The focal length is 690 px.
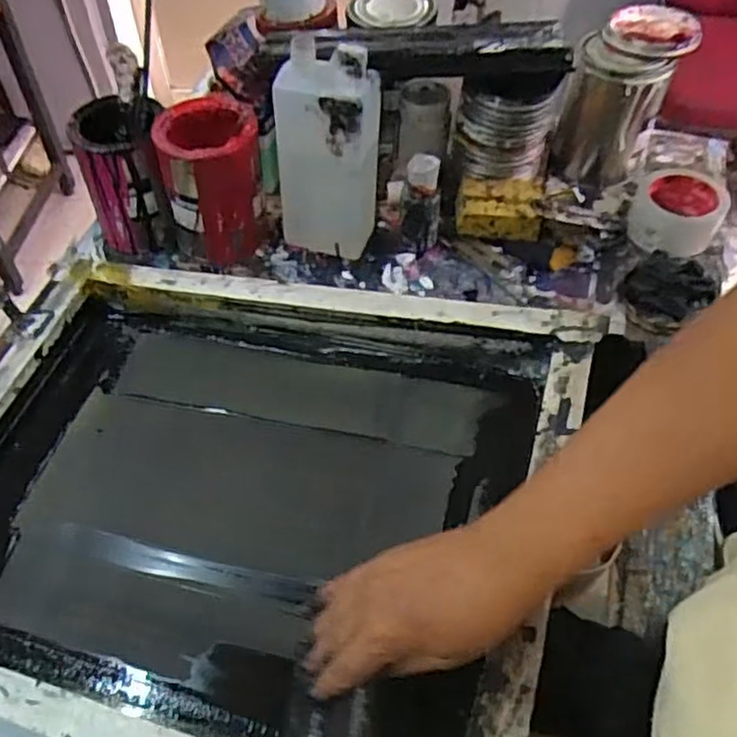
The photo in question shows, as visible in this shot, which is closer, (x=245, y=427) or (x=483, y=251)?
(x=245, y=427)

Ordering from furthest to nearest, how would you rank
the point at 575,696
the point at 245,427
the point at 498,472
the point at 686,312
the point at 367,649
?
1. the point at 686,312
2. the point at 245,427
3. the point at 498,472
4. the point at 575,696
5. the point at 367,649

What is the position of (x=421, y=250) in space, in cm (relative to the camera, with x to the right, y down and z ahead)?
(5.9, -13.3, 81.9)

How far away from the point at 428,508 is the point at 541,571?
0.197 m

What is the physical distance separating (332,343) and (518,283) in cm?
23.7

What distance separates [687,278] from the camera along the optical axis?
2.642 ft

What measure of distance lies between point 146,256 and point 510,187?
43.9 centimetres

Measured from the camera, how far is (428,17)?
873mm

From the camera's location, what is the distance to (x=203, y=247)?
809 mm

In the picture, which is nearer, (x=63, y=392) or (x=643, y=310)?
(x=63, y=392)

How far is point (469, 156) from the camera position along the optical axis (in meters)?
0.834

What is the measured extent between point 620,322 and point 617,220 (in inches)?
5.59

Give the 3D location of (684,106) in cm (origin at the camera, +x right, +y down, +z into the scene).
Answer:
(70.2, -58.0, 167.3)

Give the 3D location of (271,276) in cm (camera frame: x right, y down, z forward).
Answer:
(-11.5, -10.7, 81.6)

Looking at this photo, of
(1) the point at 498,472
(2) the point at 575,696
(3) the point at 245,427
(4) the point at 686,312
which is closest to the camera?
(2) the point at 575,696

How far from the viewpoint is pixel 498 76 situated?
78.1 centimetres

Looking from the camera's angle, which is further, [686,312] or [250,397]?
[686,312]

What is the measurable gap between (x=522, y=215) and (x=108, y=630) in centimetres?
61.6

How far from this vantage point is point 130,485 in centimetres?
61.6

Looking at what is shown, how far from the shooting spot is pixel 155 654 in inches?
19.80

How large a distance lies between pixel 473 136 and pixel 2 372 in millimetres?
572

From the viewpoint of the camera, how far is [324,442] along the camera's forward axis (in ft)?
2.039

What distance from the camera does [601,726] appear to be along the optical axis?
0.494m
